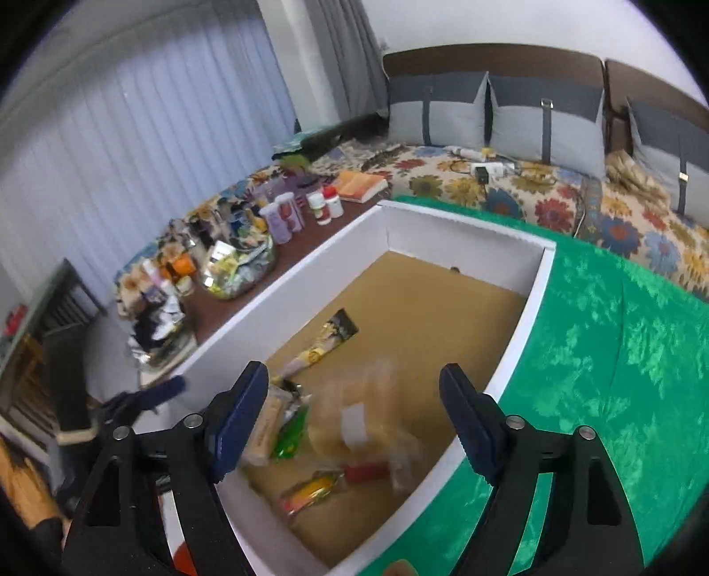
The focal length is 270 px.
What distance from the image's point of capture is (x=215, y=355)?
34.9 cm

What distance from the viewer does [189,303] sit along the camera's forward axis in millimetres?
733

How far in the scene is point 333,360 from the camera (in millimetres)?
391

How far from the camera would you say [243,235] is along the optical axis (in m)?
0.808

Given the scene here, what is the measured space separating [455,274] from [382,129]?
144.2 centimetres

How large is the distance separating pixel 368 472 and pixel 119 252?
2898 mm

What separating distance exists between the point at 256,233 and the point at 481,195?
734 millimetres

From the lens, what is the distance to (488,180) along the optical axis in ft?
2.653

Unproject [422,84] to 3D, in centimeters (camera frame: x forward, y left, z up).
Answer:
(111.7, -38.3, 111.6)

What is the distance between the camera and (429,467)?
247 millimetres

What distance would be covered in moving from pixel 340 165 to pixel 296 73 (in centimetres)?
86.0

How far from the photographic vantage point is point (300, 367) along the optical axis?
1.271 ft

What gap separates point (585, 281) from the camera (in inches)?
13.54

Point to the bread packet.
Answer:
[359,421]

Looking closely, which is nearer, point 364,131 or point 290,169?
point 290,169

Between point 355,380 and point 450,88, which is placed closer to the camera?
point 355,380

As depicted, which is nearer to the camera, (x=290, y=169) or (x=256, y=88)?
(x=290, y=169)

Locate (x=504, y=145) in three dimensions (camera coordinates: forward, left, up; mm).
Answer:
(939, -677, 653)
